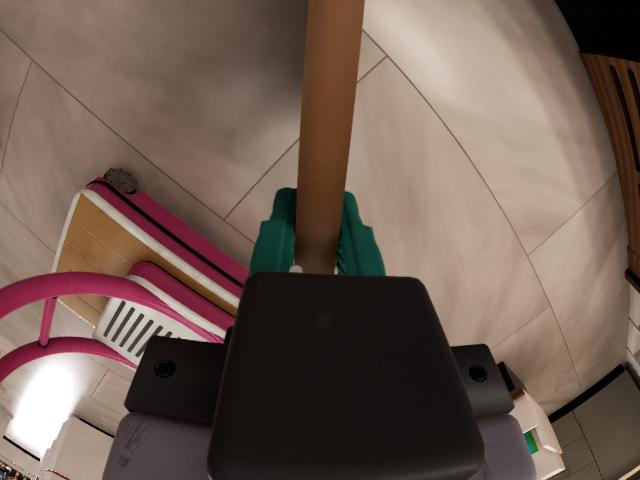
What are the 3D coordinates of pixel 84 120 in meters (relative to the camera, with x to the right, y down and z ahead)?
(-0.656, -0.333, 0.644)

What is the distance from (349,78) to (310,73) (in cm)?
1.3

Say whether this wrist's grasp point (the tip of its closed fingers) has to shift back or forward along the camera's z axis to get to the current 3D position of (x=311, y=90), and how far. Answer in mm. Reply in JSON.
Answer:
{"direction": "back", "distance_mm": 72}

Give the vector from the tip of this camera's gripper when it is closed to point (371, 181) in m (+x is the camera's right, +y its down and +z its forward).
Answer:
(0.136, -0.131, 0.616)

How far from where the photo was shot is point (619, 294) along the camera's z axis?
111.5cm

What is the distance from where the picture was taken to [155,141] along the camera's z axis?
0.700 meters

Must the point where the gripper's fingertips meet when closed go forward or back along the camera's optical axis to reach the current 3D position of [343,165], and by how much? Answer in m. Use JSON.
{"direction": "back", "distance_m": 0.057}

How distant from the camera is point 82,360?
124.5 centimetres

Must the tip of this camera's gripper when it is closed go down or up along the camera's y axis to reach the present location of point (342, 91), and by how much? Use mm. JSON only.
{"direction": "up", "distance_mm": 30}

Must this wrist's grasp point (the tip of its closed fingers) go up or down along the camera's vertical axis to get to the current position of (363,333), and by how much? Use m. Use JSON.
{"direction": "down", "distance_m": 0.033}

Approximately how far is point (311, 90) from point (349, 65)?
15mm

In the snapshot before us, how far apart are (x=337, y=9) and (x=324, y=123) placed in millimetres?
40

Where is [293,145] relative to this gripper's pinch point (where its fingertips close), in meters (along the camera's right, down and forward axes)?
(-0.062, -0.210, 0.561)

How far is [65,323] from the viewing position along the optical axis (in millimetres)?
1086

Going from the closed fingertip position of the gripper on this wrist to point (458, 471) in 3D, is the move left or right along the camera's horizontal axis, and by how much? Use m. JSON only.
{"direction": "right", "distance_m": 0.018}

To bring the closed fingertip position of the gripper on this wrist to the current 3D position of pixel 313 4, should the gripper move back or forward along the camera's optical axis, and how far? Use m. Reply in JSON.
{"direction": "back", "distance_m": 0.088}

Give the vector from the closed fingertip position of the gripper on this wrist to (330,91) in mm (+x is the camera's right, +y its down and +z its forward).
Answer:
(6, -30, -71)

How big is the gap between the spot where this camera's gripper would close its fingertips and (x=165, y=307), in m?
0.610

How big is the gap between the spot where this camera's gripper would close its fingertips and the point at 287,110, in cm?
59.1

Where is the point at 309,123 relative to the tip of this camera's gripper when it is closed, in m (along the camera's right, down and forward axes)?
(-0.001, -0.020, -0.065)
